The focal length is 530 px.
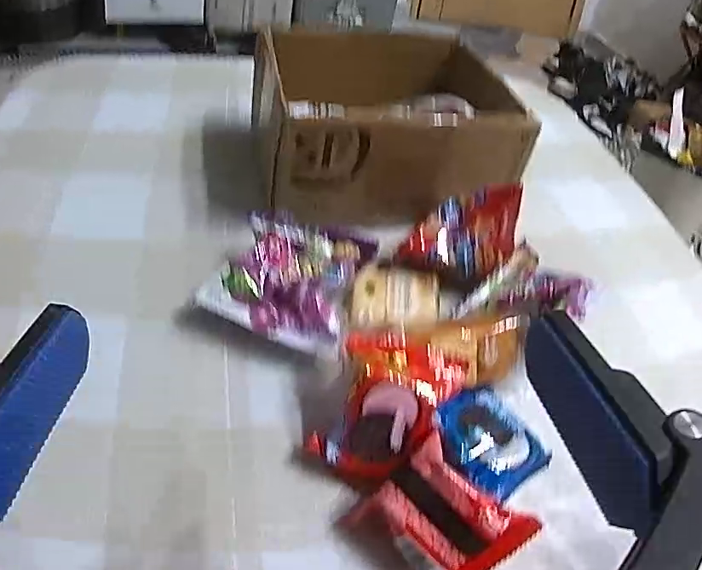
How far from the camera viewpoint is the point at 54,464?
0.267m

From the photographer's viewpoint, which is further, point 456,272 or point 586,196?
point 586,196

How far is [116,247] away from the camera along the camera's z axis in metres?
0.396

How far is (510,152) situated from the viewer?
44.7cm

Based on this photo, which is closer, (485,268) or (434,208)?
(485,268)

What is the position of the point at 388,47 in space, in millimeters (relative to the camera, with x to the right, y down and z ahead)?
(43, -246, 510)

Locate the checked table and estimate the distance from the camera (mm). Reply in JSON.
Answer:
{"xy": [117, 204], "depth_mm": 429}

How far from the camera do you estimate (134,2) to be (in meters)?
1.524

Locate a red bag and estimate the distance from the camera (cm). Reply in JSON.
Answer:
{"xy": [470, 234], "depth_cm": 39.6}

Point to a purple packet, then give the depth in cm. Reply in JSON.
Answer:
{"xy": [287, 290], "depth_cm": 36.5}

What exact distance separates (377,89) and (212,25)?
1.392 m

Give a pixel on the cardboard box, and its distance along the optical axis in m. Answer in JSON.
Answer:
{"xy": [389, 145], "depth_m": 0.419}

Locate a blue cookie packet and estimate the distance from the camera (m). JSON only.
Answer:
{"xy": [491, 443], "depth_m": 0.291}

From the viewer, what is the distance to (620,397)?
80 mm

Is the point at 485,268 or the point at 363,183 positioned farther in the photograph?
the point at 363,183

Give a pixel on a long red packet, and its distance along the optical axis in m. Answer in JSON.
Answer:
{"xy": [436, 528], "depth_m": 0.253}

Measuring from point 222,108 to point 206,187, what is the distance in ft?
0.473

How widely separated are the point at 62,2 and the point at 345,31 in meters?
1.582

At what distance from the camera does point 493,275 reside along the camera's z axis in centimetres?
38.8

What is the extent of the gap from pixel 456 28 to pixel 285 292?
225.8 cm

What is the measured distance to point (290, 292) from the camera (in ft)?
1.193

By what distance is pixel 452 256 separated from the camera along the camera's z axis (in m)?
0.393

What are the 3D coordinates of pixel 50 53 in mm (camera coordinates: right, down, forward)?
(-1075, -780, 1515)
